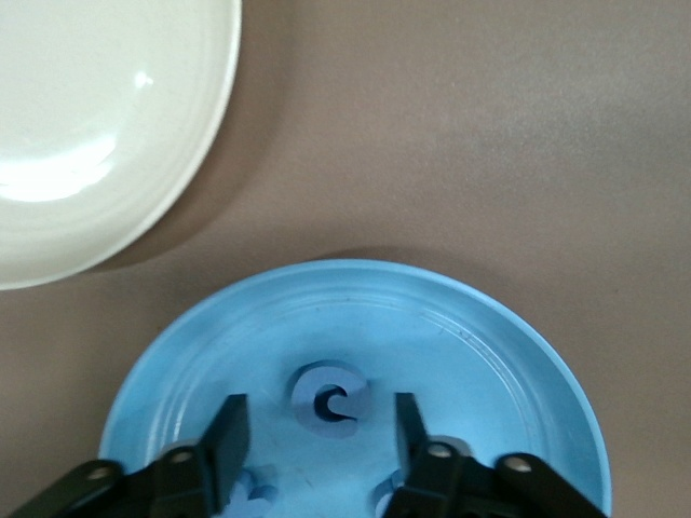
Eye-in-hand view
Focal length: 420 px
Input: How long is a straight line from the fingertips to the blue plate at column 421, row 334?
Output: 51 millimeters
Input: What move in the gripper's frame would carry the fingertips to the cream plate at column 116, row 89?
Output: Left: 81 millimeters / up: 127 millimeters / forward: 16 millimeters
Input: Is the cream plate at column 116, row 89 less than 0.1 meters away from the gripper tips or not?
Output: No
